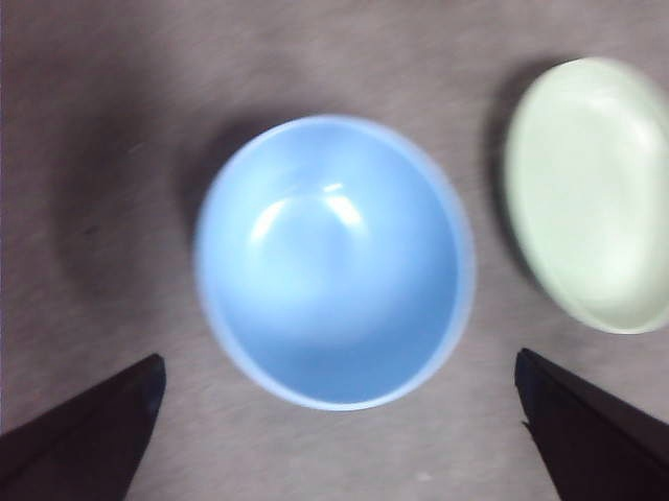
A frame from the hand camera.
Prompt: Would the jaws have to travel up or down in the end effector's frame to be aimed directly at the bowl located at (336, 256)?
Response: down

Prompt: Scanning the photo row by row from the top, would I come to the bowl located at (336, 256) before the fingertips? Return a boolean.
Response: true

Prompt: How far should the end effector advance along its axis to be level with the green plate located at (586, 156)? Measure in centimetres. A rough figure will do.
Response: 25

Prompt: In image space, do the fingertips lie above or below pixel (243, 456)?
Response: above

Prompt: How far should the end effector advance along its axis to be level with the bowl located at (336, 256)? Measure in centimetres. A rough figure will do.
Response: 15

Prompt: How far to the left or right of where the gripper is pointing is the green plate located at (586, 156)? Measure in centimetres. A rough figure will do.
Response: right: 18

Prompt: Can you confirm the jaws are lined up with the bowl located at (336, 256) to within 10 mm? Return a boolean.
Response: false

